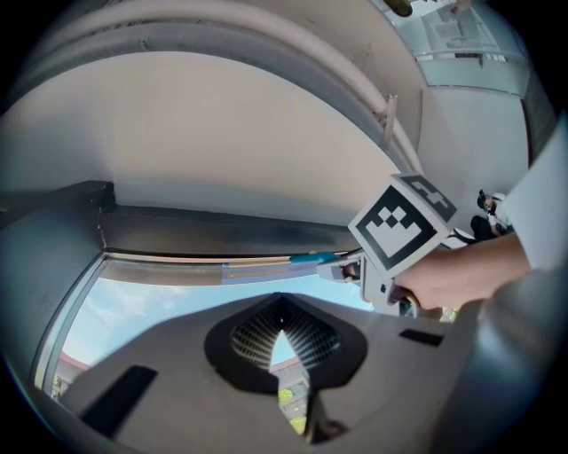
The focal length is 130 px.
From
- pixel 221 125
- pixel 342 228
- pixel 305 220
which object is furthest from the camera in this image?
pixel 342 228

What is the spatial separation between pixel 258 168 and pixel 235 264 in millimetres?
195

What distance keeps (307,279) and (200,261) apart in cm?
38.7

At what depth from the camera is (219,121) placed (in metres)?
0.180

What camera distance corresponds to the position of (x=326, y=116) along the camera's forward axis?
0.243 meters

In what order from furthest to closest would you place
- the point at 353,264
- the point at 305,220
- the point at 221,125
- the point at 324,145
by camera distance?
the point at 305,220 → the point at 324,145 → the point at 221,125 → the point at 353,264

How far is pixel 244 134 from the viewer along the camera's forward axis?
8.17 inches

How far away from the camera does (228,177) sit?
0.232 metres

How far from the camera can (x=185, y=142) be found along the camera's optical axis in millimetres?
174

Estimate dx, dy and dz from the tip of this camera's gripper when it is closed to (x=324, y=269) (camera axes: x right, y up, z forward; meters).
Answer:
(0.059, -0.010, 0.086)

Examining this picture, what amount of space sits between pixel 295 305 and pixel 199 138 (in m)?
0.271

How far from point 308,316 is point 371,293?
82mm

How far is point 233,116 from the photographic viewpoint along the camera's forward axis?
186 mm

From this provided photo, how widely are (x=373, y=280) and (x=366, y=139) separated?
40.6cm

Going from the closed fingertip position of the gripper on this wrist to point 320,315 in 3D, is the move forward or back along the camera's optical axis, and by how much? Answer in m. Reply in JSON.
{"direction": "back", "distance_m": 0.040}

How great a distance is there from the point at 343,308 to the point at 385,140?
0.985 metres

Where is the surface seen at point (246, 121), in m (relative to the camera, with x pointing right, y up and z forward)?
(-0.062, 0.190, 0.198)

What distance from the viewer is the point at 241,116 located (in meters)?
0.190

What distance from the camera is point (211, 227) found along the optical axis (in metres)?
0.223

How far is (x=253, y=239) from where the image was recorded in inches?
10.73

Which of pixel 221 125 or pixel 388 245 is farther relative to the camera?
pixel 221 125

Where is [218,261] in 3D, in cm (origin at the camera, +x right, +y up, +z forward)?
(-11.8, -6.3, 23.7)

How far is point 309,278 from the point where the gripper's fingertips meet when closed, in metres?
0.415

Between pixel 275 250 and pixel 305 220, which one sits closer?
pixel 275 250

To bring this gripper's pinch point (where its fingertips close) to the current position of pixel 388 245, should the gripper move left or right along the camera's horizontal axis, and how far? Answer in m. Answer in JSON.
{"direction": "right", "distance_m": 0.079}

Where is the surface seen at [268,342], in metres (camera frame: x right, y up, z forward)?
(-0.010, -0.092, 0.087)

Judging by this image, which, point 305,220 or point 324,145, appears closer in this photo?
point 324,145
